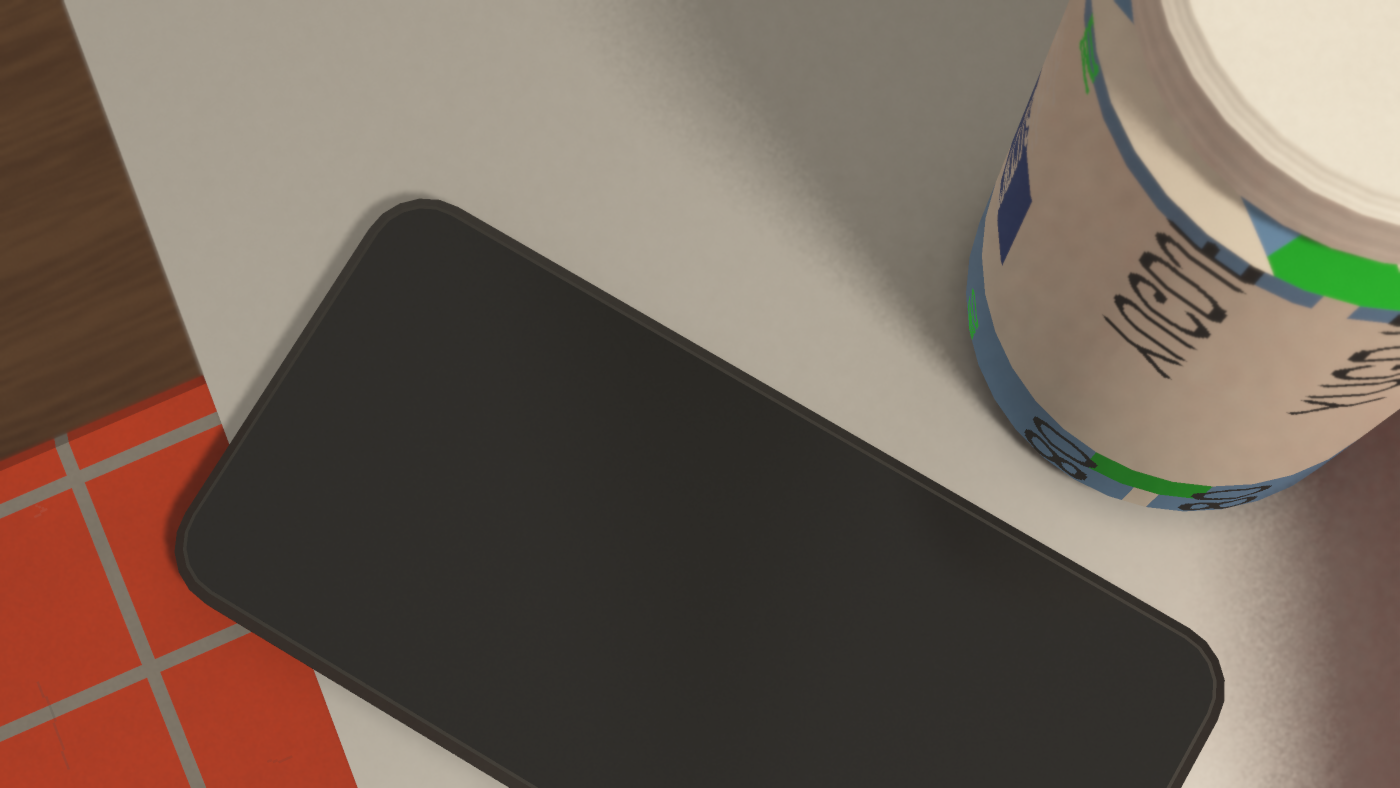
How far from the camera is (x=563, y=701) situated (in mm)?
340

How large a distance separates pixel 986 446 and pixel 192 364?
69.3 cm

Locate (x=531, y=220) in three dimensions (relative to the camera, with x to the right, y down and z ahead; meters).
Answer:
(-0.025, -0.026, 0.364)

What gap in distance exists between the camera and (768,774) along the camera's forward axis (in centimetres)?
33.8

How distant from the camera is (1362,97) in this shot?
8.69 inches

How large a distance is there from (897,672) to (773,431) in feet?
0.127

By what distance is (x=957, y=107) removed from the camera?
1.208 ft

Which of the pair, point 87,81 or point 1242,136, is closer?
point 1242,136

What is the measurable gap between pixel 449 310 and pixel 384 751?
6.4 centimetres

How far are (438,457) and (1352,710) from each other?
136 millimetres

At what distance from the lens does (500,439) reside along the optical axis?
1.144 ft

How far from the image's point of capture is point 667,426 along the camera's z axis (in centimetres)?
34.9

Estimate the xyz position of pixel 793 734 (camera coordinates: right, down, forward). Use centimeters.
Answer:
(1.3, 4.8, 34.0)

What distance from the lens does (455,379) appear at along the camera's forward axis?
35.0cm

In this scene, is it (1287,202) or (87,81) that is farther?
(87,81)

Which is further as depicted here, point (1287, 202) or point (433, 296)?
point (433, 296)

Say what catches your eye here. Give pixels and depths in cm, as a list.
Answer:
- phone [653, 557]: 34.5 cm

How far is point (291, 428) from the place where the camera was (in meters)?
0.349
